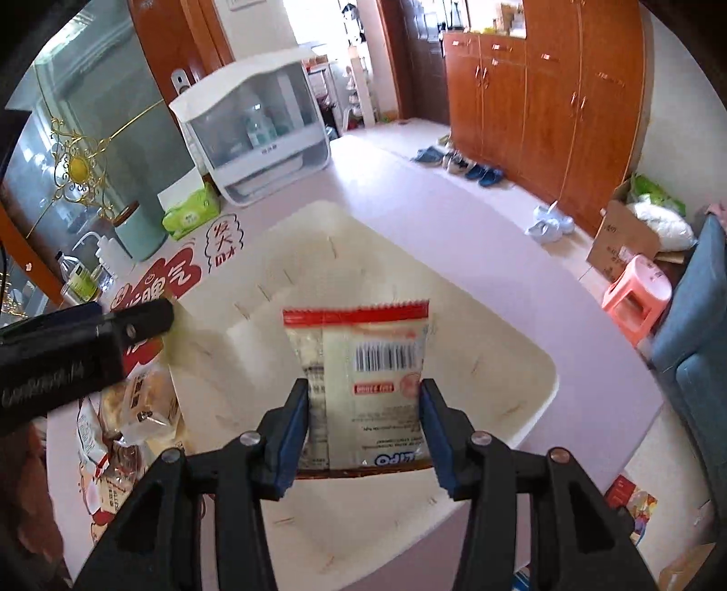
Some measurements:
What is the Euclidean distance between the bin at pixel (535,359) and the surface at (184,186)? Roughly is fine.
~28 inches
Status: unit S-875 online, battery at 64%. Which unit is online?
Unit S-875 is online.
I need to know: is the red-and-white snack packet at pixel (363,364) nearer the camera than the bin at pixel (535,359) is? (yes/no)
Yes.
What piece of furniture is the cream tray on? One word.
Table
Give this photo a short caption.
Gripper holding a snack packet
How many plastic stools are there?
One stool
